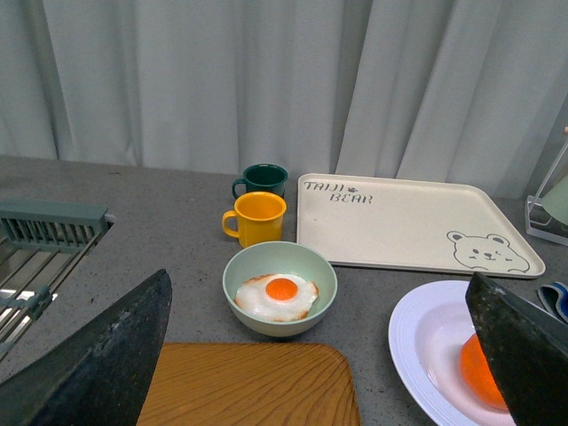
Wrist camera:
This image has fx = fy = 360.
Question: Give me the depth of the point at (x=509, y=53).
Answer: approx. 0.586 meters

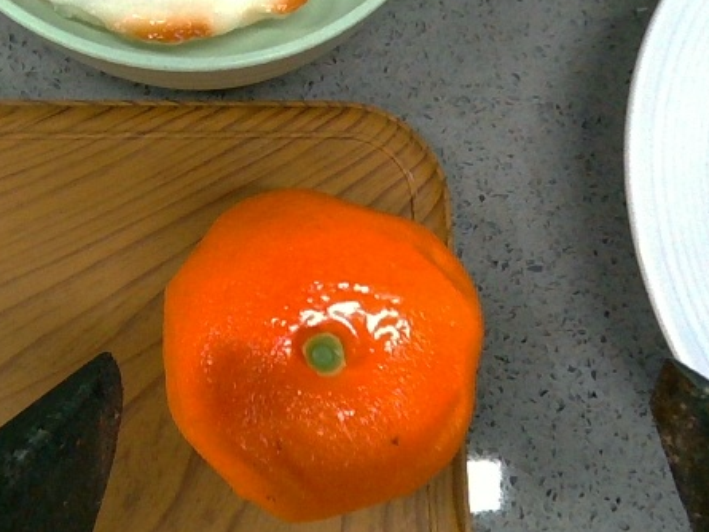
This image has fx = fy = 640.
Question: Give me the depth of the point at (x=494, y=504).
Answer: approx. 0.192 meters

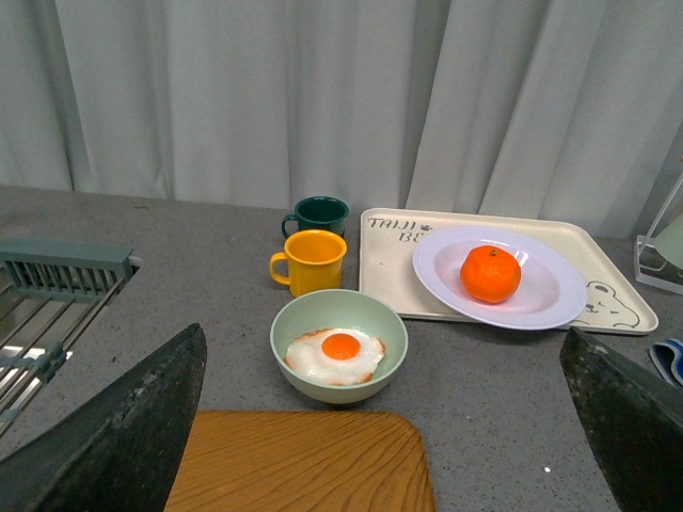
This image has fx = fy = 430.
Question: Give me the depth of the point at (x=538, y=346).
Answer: approx. 0.505 meters

